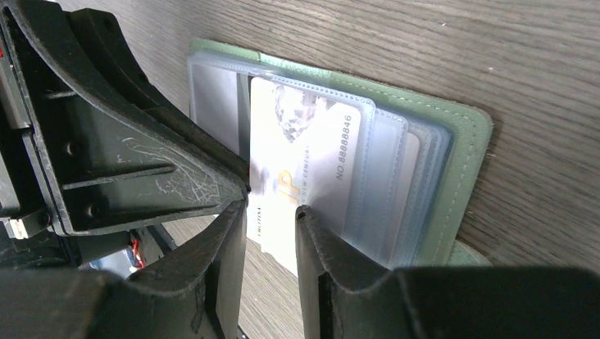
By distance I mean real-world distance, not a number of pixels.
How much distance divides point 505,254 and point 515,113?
4.1 cm

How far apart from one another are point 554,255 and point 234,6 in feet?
0.518

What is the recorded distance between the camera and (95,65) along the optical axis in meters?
0.163

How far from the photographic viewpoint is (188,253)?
0.088 meters

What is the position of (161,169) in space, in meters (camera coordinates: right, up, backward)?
(-0.061, 0.000, -0.150)

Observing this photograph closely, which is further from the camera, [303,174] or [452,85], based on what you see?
[303,174]

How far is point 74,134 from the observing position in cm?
14.8

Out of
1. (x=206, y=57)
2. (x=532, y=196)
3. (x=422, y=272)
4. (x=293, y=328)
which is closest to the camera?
(x=422, y=272)

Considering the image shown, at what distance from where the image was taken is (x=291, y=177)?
0.152 m

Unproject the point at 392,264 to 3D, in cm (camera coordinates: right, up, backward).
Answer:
(3.3, -3.4, -13.0)

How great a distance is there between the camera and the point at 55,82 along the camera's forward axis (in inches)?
5.57

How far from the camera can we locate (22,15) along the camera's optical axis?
125mm

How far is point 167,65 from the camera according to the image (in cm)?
23.7

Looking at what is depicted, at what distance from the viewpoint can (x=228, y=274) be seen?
0.093 m

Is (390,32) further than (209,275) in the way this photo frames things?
Yes

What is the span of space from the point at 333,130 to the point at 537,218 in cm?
6.7

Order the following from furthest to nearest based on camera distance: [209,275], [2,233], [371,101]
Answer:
[2,233], [371,101], [209,275]

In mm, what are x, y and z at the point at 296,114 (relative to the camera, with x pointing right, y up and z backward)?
(-2, 22, -140)

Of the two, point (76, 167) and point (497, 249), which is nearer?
point (497, 249)

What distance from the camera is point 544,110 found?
0.297 feet

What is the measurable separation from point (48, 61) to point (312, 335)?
0.136 meters

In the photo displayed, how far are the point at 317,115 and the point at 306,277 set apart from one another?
0.061 metres

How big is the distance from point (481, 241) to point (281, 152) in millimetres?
80
